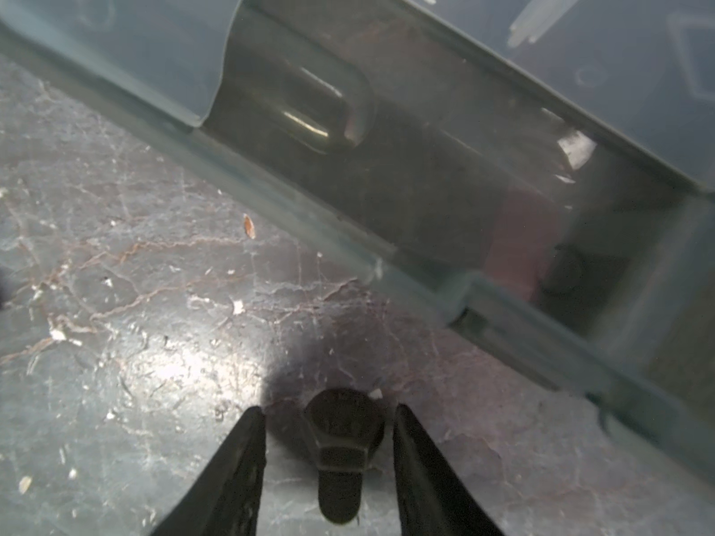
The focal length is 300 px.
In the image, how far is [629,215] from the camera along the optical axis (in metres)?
0.096

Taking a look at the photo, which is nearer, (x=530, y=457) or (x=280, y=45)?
(x=280, y=45)

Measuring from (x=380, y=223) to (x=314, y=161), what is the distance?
0.027m

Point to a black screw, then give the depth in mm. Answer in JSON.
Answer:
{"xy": [344, 445], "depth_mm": 90}

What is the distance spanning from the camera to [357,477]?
9.3 cm

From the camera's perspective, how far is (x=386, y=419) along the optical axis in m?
0.103

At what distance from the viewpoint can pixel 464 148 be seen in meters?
0.091

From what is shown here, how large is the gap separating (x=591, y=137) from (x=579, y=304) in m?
0.046

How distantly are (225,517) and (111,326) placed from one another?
7.1cm

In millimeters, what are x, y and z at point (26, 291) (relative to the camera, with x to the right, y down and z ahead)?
(-114, 8, 92)

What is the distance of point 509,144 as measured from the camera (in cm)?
9.2

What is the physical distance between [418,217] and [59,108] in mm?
120

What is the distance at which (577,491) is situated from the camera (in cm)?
10.9

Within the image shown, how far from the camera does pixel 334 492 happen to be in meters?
0.093

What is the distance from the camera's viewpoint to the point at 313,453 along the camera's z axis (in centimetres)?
9.4

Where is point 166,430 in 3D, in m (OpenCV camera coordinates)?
(-0.067, 0.053, 0.100)
